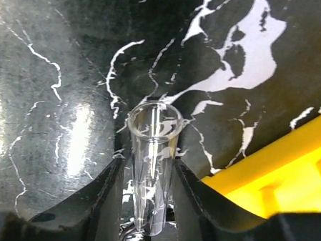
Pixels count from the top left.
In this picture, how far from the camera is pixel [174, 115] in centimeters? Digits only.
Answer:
12.1
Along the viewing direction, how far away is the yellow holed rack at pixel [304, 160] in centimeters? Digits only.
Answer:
12.7
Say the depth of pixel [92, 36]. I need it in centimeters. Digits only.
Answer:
9.8
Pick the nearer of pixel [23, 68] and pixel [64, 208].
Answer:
pixel [64, 208]
